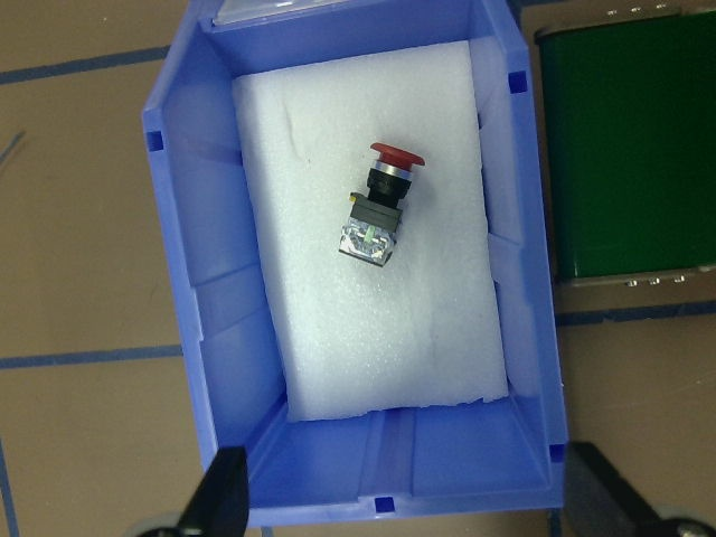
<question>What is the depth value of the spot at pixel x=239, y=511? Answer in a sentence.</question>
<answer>The estimated depth of the spot at pixel x=239, y=511 from the camera is 137 millimetres.</answer>
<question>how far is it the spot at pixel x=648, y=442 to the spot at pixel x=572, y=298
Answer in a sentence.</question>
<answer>The estimated distance from the spot at pixel x=572, y=298 to the spot at pixel x=648, y=442 is 126 millimetres.</answer>
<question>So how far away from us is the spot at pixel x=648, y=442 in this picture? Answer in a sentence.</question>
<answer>The camera depth at the spot at pixel x=648, y=442 is 387 millimetres.</answer>
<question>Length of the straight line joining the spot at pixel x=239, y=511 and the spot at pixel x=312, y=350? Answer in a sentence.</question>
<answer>Measured point to point, the spot at pixel x=239, y=511 and the spot at pixel x=312, y=350 are 234 millimetres apart.</answer>
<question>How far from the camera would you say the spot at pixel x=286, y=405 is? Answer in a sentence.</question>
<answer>In this image, the depth of the spot at pixel x=286, y=405 is roughly 376 millimetres.</answer>
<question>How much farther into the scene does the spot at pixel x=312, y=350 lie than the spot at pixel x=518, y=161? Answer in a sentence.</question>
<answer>The extra depth of the spot at pixel x=312, y=350 over the spot at pixel x=518, y=161 is 126 millimetres.</answer>
